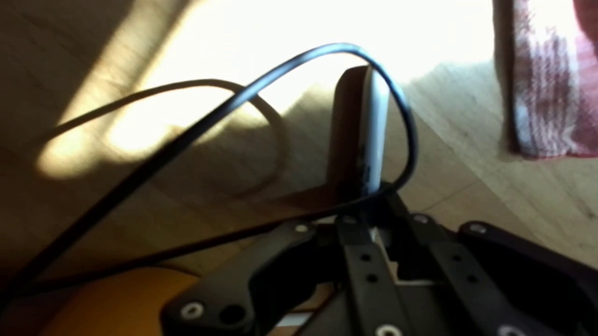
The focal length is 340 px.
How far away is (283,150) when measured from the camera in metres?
0.162

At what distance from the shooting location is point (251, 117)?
156 mm

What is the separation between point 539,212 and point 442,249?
10.6 cm

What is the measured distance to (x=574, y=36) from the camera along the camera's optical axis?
13.6 cm

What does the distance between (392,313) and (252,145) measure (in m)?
0.106

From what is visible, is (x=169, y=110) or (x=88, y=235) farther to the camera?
(x=88, y=235)

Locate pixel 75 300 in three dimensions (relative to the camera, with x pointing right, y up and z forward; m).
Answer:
(-0.110, -0.064, 0.168)

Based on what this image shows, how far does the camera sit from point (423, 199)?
0.561 ft

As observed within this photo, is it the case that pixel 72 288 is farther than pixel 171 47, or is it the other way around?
pixel 72 288

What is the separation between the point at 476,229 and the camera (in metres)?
0.119

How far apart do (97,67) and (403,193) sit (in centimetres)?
15.2

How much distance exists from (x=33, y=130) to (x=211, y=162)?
8.4 centimetres

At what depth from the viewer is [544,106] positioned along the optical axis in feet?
0.481

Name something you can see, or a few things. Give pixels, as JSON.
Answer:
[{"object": "dark cable", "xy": [187, 136]}]

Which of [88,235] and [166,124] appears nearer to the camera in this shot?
[166,124]

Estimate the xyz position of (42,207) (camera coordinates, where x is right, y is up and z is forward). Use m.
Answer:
(-0.133, -0.020, 0.177)

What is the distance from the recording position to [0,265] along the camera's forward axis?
191 millimetres

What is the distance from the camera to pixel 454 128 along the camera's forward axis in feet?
0.514
